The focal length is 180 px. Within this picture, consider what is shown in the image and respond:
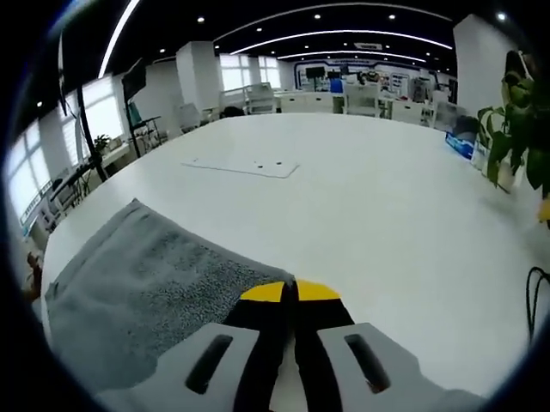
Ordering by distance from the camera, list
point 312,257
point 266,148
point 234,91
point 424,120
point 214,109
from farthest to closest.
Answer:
1. point 214,109
2. point 234,91
3. point 424,120
4. point 266,148
5. point 312,257

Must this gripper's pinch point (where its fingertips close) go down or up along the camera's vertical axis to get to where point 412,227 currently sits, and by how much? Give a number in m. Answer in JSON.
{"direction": "up", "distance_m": 0.025}

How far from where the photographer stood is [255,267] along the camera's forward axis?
0.475 feet

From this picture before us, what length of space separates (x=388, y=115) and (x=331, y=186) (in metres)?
2.402

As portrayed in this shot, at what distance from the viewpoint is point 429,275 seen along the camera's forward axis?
0.379 ft

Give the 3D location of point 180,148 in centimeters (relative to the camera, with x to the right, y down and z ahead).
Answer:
(-37.5, -19.1, 56.5)

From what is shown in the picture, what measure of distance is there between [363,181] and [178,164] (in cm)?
43.7

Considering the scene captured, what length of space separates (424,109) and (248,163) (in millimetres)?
2485

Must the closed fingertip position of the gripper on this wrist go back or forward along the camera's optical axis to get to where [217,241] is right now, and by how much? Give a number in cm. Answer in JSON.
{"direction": "forward", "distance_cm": 5.7}

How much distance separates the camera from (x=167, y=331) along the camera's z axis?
91 millimetres

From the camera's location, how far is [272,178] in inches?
11.23

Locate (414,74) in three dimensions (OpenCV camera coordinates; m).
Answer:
(4.759, -4.633, 4.106)

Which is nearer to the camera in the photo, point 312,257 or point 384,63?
point 312,257

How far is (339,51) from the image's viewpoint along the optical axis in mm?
4721

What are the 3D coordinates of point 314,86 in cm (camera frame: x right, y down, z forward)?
(93.0, -349.3, 470.9)

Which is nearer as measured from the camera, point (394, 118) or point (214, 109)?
point (394, 118)

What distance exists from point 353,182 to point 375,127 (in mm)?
396

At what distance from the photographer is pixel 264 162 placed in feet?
1.116

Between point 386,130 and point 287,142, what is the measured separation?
0.329 m

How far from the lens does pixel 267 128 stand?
0.588 metres

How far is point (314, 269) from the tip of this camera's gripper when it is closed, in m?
0.024

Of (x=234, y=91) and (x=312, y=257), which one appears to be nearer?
(x=312, y=257)

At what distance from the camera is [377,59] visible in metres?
4.526

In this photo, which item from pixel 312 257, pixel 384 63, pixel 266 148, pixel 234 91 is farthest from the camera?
pixel 384 63

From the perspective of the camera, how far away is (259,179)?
28.6 centimetres

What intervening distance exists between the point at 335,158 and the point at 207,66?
470.9 centimetres

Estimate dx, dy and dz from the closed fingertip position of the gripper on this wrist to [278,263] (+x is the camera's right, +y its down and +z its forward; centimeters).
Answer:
(-1.6, 0.1, 2.9)
